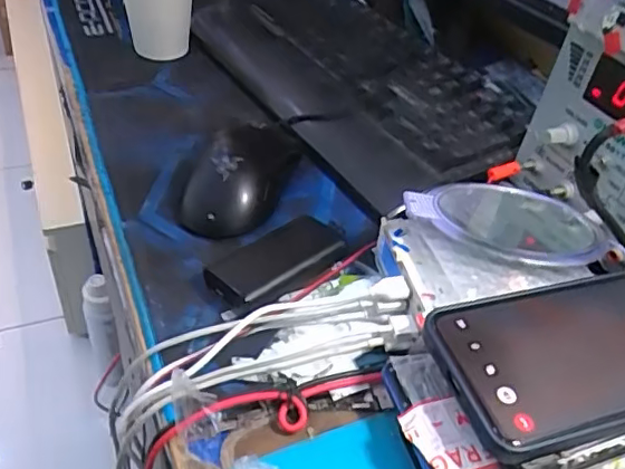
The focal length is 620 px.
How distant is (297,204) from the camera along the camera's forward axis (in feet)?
1.503

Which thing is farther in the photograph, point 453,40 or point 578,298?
point 453,40

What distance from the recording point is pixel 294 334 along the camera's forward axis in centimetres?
36.8

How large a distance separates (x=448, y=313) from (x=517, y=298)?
0.136 feet

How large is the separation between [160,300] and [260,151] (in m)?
0.152

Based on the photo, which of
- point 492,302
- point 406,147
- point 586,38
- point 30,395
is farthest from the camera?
point 30,395

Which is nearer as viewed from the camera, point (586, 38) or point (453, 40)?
point (586, 38)

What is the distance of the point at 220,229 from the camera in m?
0.434

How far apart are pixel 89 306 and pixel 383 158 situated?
84.1cm

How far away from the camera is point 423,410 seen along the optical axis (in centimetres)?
29.4

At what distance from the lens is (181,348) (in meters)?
0.352

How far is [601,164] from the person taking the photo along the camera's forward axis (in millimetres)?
415

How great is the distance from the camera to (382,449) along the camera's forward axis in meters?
0.315

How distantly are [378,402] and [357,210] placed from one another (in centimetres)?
17.1

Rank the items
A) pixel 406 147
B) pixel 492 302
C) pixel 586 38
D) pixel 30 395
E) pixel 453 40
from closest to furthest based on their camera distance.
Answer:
pixel 492 302, pixel 586 38, pixel 406 147, pixel 453 40, pixel 30 395

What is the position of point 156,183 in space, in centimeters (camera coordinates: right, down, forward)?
(-11.9, -3.9, 47.2)

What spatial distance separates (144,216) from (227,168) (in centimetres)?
7.2

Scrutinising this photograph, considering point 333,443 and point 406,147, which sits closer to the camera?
point 333,443

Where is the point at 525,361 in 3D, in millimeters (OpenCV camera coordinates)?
(99, 59, 289)

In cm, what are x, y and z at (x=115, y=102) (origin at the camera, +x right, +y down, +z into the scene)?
(-18.3, -12.3, 57.3)

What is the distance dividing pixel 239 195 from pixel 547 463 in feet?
0.871

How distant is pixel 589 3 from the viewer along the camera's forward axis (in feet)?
1.302

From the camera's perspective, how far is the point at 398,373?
0.312 m
